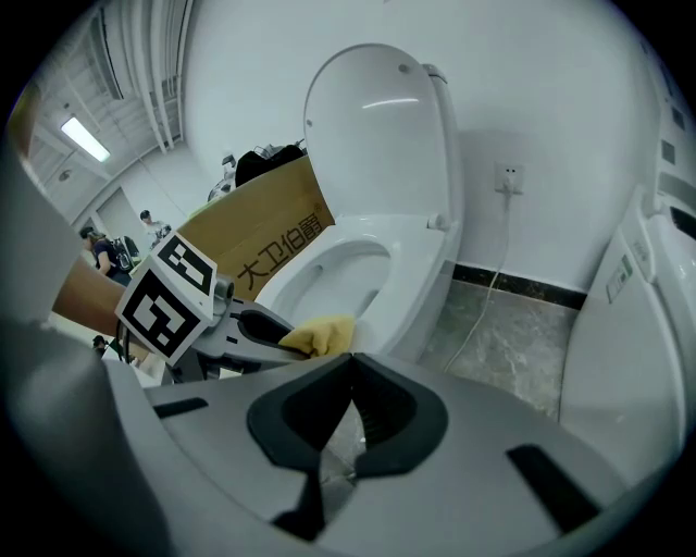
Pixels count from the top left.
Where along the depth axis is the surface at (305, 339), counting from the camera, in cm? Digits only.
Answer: 17.3
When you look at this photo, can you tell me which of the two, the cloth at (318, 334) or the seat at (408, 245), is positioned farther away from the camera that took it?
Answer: seat
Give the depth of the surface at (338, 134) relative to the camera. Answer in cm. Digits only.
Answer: 31.2
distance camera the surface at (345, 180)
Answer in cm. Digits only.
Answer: 38.9
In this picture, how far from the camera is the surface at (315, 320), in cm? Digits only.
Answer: 18.9
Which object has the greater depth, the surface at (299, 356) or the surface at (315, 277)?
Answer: surface at (315, 277)
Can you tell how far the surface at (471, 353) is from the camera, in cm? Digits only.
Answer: 43.9
